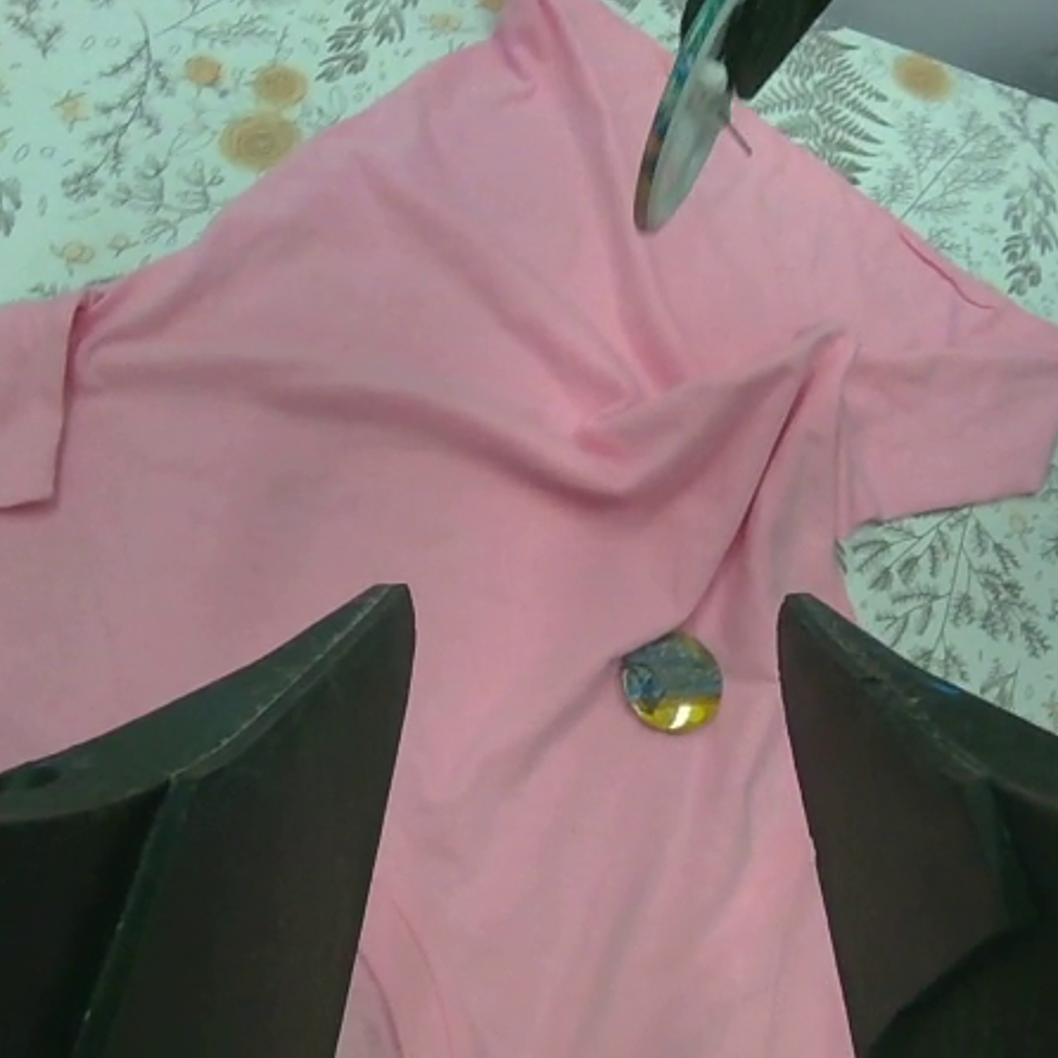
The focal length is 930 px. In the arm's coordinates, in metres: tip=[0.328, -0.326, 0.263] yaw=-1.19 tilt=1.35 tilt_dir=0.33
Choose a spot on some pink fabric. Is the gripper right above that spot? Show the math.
Pink fabric: pixel (421, 368)
Spot straight below the gripper: (479, 817)
Gap right in the picture ~ -0.039 m
Gap up in the picture ~ 0.195 m
Picture right, in the arm's axes = (cos(yaw), sin(yaw)) = (cos(-1.19), sin(-1.19)) = (0.372, -0.928)
Picture up, in the arm's axes = (-sin(yaw), cos(yaw)) = (0.928, 0.372)
Move = gap right * picture right + gap up * picture up = -0.039 * (0.372, -0.928) + 0.195 * (0.928, 0.372) = (0.166, 0.109) m
Target = tip + move = (0.328, -0.326) + (0.166, 0.109) = (0.494, -0.217) m
Length of the move = sqrt(0.166**2 + 0.109**2) = 0.199 m
Lined up (within 0.02 m)? 0.199 >= 0.02, so no
